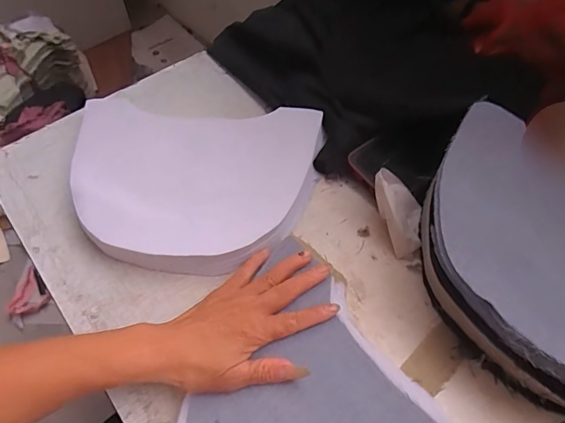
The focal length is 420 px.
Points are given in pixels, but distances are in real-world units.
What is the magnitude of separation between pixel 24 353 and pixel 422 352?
0.326 metres

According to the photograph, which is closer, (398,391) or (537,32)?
(398,391)

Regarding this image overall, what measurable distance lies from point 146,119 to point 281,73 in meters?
0.182

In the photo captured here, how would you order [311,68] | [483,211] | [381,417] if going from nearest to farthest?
[381,417], [483,211], [311,68]

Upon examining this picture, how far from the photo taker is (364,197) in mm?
471

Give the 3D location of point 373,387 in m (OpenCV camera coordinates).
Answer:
(0.073, 0.142, 0.337)

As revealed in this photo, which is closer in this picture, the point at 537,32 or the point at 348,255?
the point at 348,255

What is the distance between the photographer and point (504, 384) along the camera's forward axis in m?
0.363

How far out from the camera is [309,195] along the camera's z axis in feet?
1.548

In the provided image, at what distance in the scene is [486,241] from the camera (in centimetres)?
35.8

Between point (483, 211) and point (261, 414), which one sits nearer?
point (261, 414)

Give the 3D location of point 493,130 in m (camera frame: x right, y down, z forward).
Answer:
(0.209, -0.080, 0.414)

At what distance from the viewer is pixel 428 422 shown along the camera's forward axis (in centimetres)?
32.5

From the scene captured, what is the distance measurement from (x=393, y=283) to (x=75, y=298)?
311 millimetres

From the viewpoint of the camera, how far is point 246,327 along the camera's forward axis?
0.349m

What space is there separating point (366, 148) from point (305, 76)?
12.6 cm

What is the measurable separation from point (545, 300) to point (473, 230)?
0.248 ft

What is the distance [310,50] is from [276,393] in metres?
0.406

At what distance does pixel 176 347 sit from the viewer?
0.332 meters

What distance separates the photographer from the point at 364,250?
1.427ft

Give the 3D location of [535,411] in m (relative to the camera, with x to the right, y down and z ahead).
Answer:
(0.213, 0.169, 0.353)

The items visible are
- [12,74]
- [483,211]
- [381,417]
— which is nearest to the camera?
[381,417]

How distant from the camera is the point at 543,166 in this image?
40.5 cm
